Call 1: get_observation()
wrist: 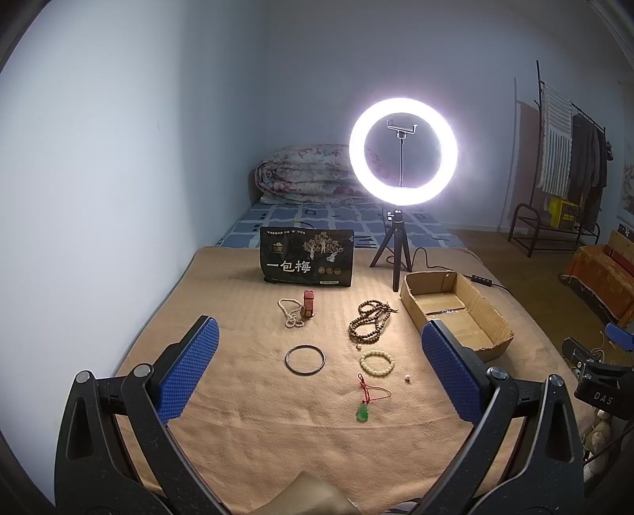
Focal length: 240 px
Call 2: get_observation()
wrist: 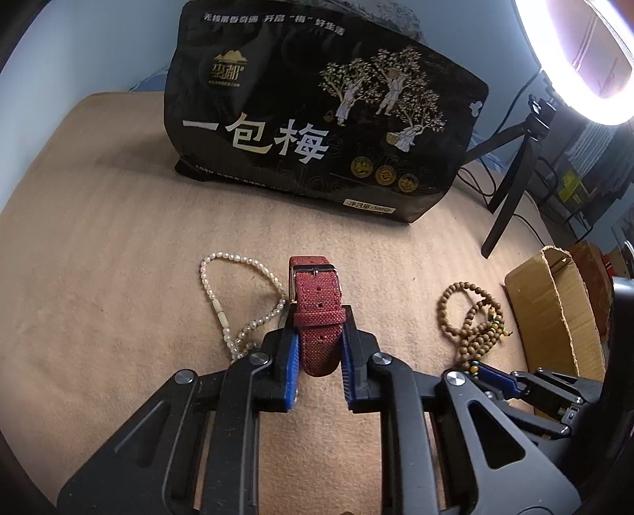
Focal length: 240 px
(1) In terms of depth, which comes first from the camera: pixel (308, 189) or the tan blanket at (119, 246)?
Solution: the tan blanket at (119, 246)
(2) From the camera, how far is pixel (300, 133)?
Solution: 16.0 cm
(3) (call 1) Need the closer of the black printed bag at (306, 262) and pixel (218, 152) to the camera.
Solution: the black printed bag at (306, 262)
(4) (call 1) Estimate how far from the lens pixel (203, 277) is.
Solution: 63.7 cm
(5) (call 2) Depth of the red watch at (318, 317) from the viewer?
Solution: 9.7 cm
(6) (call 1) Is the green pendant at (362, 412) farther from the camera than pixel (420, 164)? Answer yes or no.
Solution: no
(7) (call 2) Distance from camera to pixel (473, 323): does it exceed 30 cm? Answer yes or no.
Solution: no
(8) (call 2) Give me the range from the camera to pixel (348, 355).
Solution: 8.4 cm
